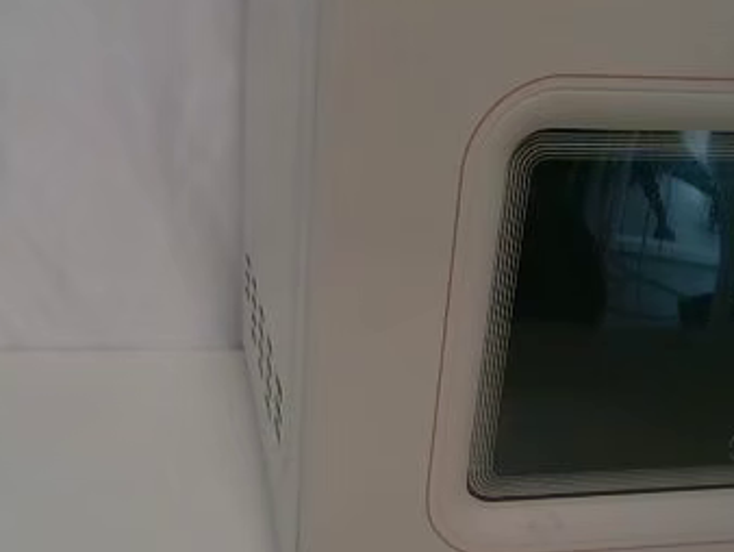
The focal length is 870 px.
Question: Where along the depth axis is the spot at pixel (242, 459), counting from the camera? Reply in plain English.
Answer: Close to 437 mm.

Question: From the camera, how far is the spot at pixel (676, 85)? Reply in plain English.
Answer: Its depth is about 244 mm.

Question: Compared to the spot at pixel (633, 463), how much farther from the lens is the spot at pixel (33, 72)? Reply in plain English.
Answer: Around 189 mm, I think.

